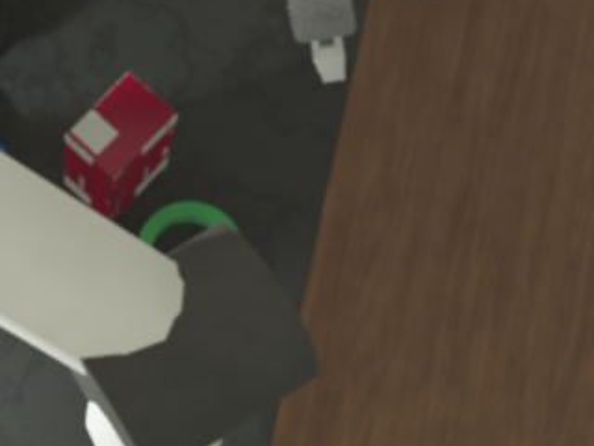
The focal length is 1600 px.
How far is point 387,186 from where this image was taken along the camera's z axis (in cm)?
255.9

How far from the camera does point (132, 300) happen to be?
889mm

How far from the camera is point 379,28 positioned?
2.623 metres

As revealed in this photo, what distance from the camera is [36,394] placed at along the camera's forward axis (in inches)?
59.74

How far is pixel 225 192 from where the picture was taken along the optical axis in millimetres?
1593
